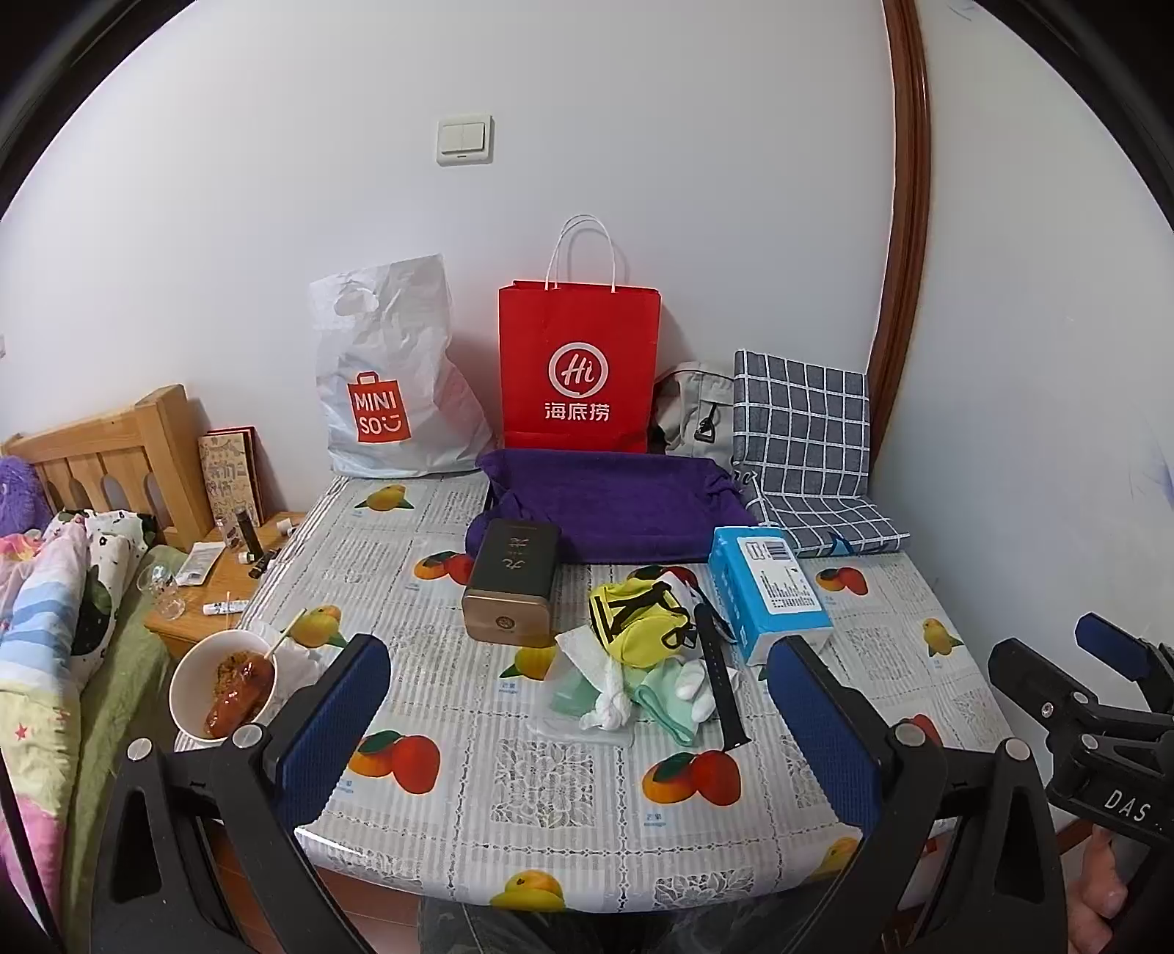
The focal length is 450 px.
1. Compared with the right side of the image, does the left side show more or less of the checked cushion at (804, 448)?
less
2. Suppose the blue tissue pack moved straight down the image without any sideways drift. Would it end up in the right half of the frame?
yes
